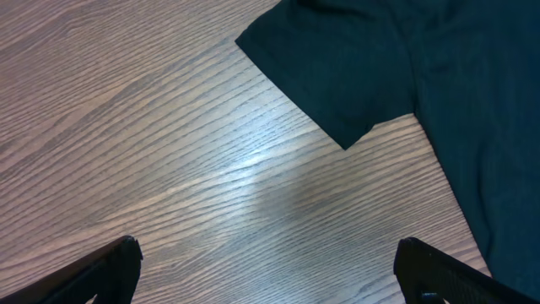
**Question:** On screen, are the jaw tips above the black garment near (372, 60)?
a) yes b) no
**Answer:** b

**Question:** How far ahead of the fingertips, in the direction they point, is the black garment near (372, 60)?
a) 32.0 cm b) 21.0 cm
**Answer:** b

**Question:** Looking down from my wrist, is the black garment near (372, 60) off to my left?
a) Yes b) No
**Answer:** b

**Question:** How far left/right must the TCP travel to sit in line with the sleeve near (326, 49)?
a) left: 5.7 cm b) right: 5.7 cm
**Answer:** b

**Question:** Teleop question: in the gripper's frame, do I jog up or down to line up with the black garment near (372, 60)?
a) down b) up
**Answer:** b

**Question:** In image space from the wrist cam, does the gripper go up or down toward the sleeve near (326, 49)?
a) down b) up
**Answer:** b

